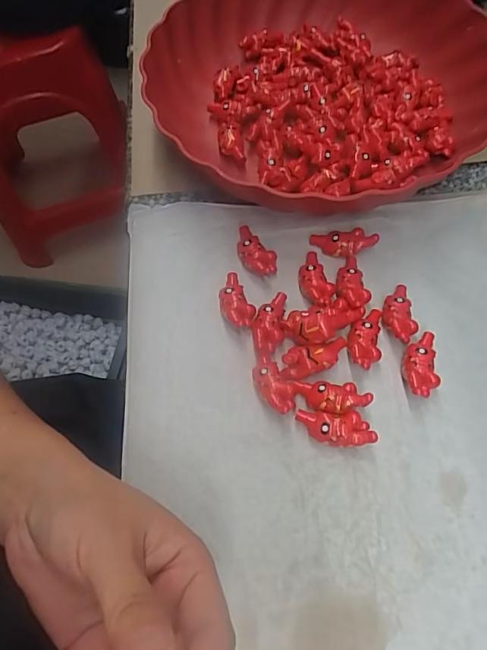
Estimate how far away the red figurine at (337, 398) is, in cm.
24.9
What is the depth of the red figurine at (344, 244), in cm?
29.1
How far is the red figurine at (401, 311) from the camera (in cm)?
27.1
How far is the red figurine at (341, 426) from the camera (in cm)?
24.2
